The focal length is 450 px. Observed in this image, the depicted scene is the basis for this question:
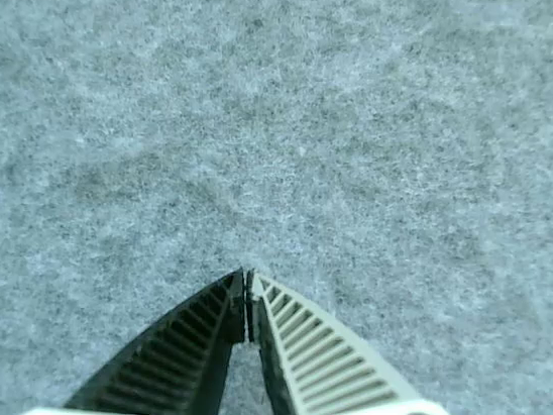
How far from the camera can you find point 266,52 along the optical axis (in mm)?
137

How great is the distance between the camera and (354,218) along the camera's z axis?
5.21 inches

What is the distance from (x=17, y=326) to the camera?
0.128m

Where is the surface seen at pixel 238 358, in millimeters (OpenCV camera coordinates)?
(-11, 43, 129)

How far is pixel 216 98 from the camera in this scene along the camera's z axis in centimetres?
13.6

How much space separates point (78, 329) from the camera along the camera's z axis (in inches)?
5.06

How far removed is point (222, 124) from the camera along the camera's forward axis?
0.443 ft

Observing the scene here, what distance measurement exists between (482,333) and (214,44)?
0.115 meters

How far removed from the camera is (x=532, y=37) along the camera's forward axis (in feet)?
0.456

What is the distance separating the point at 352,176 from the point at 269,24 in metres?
0.051

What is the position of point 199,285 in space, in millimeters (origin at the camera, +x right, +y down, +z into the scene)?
(-22, 22, 131)

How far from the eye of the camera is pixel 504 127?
5.37 inches

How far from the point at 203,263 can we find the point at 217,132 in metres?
0.038

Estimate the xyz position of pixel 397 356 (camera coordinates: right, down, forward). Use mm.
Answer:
(35, 43, 130)

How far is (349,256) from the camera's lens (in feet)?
0.431

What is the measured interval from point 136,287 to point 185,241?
1.9cm

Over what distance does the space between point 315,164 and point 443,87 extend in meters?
0.044

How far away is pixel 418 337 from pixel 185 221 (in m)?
0.075
